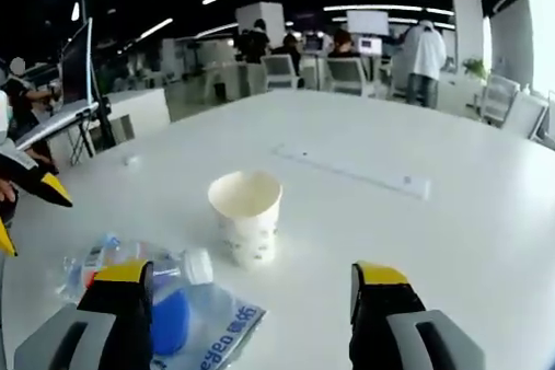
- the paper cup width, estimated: 5 centimeters
